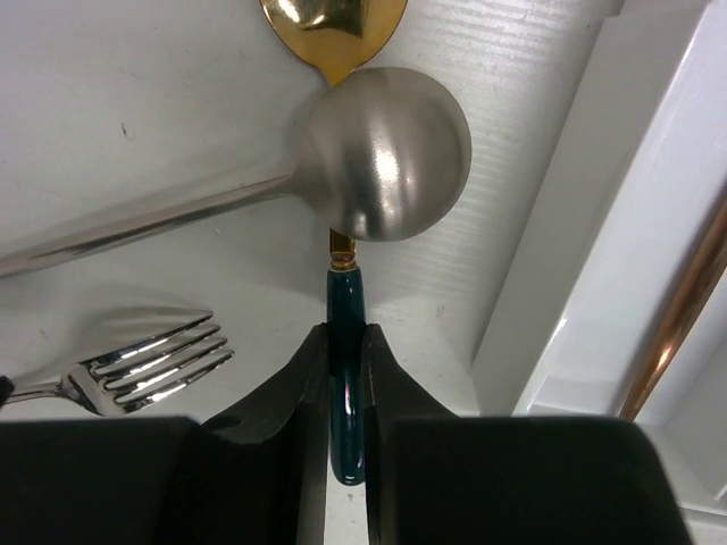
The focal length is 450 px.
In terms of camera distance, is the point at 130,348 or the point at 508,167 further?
the point at 130,348

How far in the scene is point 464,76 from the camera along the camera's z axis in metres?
0.125

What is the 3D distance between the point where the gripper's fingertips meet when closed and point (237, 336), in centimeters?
4.8

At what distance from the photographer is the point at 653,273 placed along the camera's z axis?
146 millimetres

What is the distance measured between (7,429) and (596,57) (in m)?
0.140

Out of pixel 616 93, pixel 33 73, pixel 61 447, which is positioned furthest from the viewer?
pixel 33 73

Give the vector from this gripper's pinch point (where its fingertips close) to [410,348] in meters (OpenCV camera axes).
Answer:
(0.022, 0.008, 0.020)

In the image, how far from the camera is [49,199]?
148 mm

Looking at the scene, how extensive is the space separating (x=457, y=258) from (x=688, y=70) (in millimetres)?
79

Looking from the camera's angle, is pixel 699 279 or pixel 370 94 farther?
pixel 699 279

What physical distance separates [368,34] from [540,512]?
0.381ft

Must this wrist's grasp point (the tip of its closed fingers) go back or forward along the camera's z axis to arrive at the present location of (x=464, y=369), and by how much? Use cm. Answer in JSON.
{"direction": "forward", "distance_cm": 2.3}

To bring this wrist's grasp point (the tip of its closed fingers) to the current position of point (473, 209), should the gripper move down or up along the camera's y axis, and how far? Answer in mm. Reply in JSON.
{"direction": "up", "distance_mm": 40}

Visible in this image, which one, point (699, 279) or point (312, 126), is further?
point (699, 279)

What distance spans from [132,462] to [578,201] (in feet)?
0.373

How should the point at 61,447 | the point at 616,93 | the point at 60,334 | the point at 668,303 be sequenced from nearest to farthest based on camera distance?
the point at 61,447 → the point at 616,93 → the point at 668,303 → the point at 60,334

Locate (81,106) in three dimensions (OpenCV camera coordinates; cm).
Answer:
(-8.5, -5.1, 13.3)

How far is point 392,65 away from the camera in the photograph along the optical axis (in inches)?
4.90

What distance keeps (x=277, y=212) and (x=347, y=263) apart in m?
0.030

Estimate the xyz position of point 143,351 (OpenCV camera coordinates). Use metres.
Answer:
(-0.083, 0.028, 0.168)

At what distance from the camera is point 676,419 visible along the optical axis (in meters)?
0.169

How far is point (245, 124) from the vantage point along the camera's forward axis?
0.134 meters

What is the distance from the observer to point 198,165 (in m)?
0.140

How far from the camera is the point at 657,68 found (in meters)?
0.093

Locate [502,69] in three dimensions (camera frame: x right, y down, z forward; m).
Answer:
(0.038, -0.057, 0.123)

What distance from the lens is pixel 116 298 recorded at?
0.540 ft

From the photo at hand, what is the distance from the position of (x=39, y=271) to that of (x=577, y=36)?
0.191 metres
